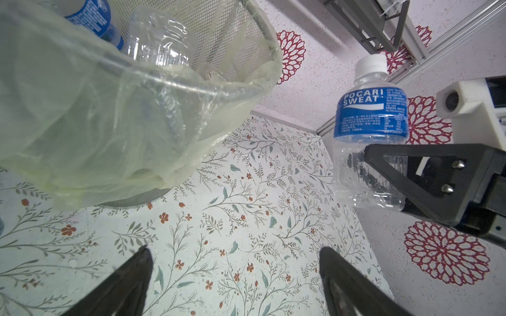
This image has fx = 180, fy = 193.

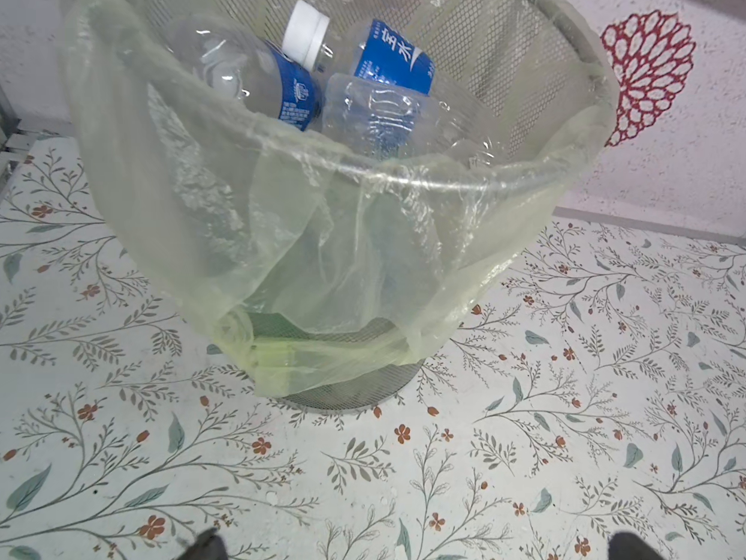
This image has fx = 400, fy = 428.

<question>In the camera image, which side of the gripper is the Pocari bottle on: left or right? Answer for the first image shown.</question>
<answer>right</answer>
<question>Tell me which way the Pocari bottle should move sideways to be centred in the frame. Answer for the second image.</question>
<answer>right</answer>
